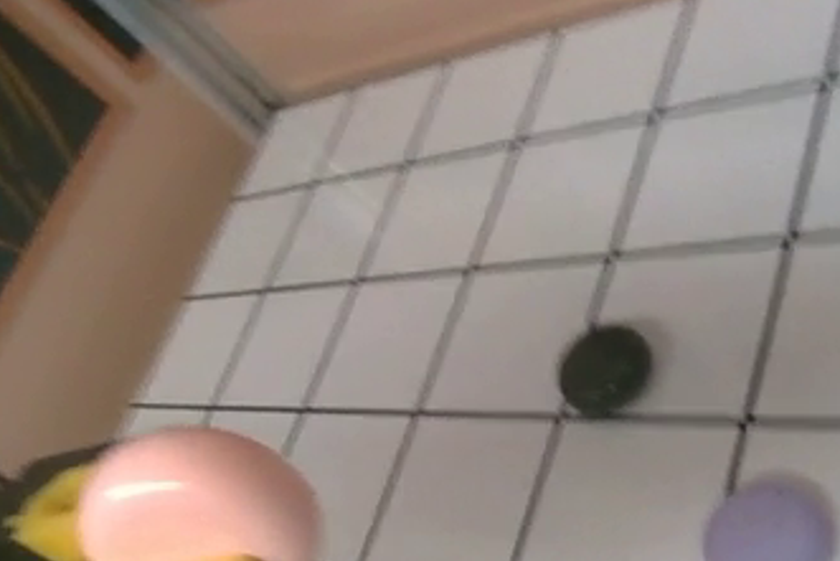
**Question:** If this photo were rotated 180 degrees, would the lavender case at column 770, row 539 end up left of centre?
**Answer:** Yes

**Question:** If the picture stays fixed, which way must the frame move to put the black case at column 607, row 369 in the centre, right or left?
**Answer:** Right

